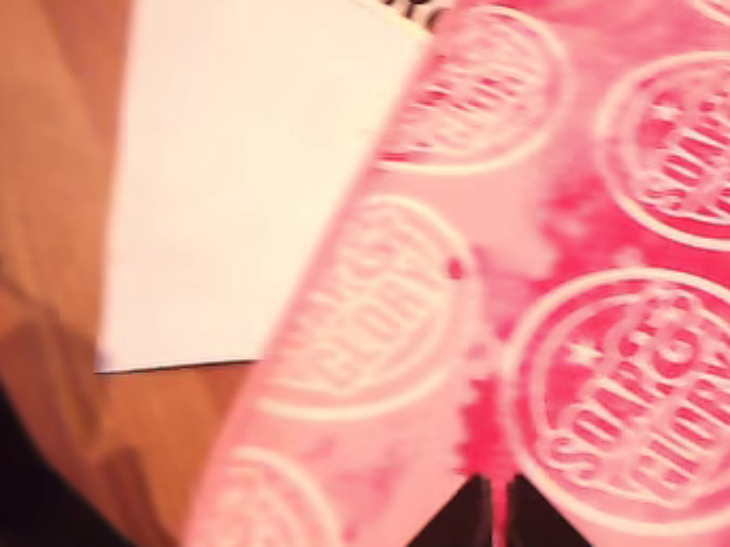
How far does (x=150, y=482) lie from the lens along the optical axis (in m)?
0.281

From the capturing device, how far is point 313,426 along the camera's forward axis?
18.2cm

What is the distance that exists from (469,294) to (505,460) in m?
0.036

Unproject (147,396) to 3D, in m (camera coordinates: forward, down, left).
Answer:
(0.296, 0.037, 0.064)

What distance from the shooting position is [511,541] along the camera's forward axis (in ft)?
0.354

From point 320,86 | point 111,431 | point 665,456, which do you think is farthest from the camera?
point 320,86

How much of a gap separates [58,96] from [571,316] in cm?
24.5

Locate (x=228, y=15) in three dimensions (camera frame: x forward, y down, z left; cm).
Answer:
(37.9, -9.7, 5.1)

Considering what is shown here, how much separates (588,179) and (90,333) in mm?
174

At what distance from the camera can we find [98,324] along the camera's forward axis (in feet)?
1.022

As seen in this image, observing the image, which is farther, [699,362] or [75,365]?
[75,365]

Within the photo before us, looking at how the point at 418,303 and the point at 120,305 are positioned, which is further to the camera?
the point at 120,305

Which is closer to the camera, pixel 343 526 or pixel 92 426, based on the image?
pixel 343 526

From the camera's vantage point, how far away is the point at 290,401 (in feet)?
0.609

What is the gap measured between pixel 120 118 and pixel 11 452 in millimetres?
190

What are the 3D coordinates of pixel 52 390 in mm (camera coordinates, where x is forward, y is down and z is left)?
(301, 35, 92)

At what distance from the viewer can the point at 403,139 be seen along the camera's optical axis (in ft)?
0.711

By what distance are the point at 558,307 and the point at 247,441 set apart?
0.065 meters

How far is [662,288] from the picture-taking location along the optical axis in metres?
0.186

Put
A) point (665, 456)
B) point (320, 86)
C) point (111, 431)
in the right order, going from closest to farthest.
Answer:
1. point (665, 456)
2. point (111, 431)
3. point (320, 86)

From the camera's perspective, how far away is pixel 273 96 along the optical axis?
1.161 feet

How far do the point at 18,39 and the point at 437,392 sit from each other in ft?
0.889

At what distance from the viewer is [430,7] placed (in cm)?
36.8
